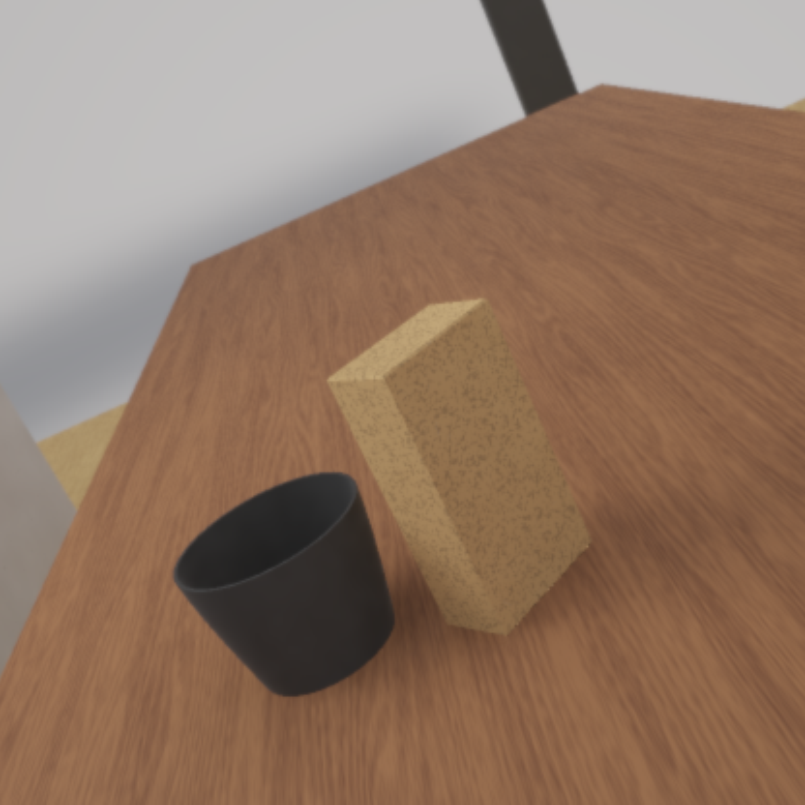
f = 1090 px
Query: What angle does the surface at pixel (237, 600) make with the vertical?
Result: 6 degrees
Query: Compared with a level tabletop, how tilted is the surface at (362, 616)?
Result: 79 degrees
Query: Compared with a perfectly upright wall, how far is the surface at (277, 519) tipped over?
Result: 8 degrees
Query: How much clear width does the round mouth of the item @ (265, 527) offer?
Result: 67 millimetres
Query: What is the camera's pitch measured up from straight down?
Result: 71 degrees
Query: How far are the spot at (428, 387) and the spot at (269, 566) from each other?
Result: 122 millimetres
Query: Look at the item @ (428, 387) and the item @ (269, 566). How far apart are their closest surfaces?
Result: 15 millimetres
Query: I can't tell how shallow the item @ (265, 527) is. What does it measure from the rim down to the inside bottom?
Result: 45 millimetres
